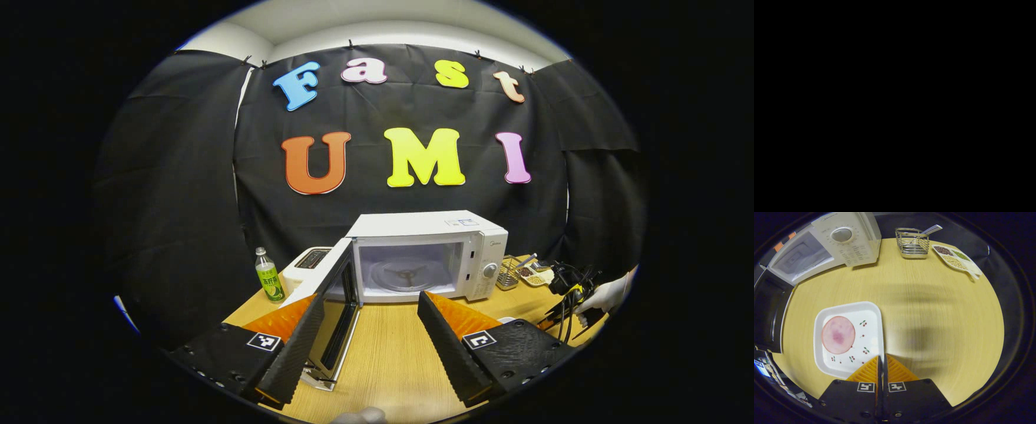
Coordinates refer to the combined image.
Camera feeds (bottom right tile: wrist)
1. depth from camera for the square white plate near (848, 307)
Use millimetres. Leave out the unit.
161
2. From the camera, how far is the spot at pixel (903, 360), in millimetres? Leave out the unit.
139
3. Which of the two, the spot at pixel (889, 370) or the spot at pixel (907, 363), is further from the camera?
spot at pixel (907, 363)
